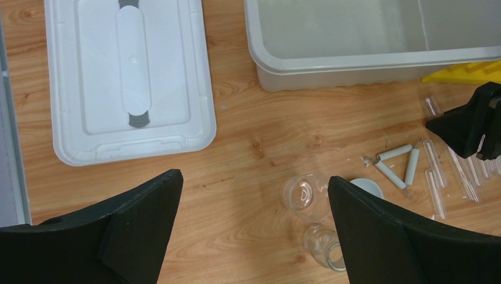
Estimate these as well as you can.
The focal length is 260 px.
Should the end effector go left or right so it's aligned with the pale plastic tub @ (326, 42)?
right
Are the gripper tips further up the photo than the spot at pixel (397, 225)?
yes
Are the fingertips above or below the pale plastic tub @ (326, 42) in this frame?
below
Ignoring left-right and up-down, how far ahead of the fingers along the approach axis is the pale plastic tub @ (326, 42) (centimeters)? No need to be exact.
30cm
